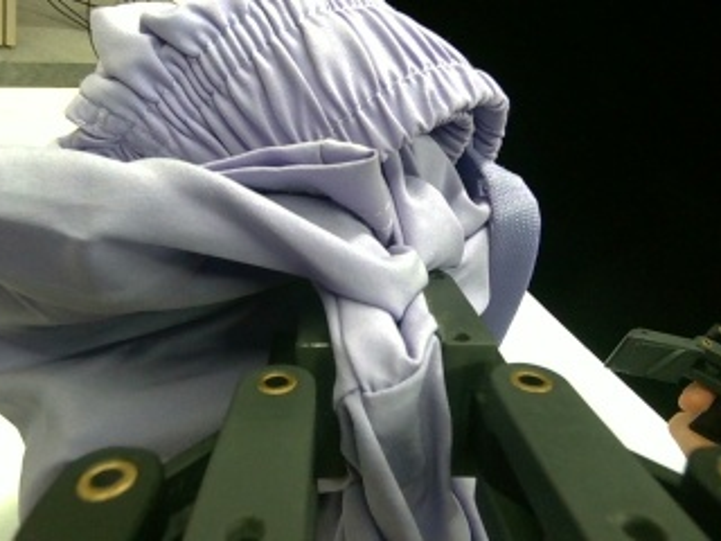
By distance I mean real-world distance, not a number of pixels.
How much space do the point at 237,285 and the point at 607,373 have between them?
0.516m

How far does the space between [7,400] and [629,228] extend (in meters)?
0.922

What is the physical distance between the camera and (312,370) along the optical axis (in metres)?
0.079

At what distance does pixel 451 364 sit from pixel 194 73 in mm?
65

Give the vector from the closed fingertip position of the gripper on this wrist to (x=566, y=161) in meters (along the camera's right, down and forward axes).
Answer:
(0.364, -0.203, 0.780)

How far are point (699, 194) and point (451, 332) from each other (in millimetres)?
872

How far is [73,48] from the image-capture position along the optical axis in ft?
5.186

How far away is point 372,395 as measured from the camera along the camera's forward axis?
73 millimetres

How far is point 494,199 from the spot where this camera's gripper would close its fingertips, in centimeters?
3.7

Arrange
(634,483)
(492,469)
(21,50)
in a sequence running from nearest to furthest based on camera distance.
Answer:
(634,483) → (492,469) → (21,50)

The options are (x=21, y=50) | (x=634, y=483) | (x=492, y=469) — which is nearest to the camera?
(x=634, y=483)

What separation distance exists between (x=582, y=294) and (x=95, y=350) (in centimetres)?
93.2

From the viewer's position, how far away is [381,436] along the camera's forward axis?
0.074 metres

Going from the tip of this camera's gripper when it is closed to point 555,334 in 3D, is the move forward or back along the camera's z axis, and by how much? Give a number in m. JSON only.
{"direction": "forward", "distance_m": 0.400}

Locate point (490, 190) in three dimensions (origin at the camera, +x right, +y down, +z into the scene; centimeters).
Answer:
(3.0, -1.9, 11.5)

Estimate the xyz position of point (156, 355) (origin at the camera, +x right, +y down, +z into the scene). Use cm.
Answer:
(-4.0, 1.7, 9.4)

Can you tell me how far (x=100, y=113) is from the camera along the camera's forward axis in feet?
0.272

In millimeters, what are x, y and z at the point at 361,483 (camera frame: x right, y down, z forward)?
(0, 34, 79)

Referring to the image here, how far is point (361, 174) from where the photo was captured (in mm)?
81

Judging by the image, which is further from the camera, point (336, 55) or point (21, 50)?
point (21, 50)

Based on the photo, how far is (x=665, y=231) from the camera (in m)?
0.813

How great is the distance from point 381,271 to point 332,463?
32 mm

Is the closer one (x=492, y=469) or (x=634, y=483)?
(x=634, y=483)

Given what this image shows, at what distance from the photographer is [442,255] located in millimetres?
100

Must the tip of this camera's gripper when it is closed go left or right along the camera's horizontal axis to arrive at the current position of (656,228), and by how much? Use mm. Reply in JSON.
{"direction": "right", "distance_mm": 479}

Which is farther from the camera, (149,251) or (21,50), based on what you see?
(21,50)

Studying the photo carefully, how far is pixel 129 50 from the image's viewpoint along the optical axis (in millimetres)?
81
